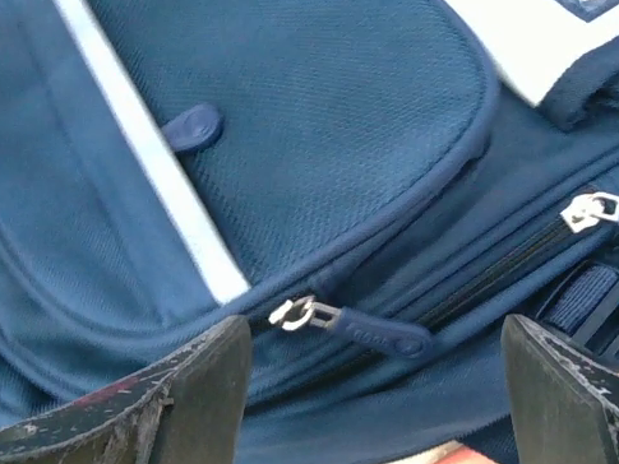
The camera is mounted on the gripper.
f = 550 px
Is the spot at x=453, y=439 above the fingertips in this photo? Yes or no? No.
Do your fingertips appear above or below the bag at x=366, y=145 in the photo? Below.
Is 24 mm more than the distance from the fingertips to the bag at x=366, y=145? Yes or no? No.
